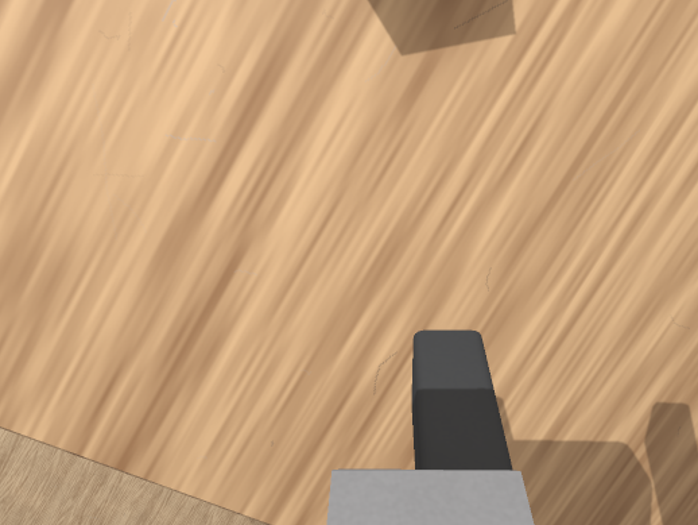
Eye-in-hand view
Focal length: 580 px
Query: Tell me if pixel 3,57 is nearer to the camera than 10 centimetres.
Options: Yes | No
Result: No
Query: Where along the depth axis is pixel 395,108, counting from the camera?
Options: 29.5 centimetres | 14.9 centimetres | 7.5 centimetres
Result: 14.9 centimetres
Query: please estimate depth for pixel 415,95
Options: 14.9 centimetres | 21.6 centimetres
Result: 14.9 centimetres
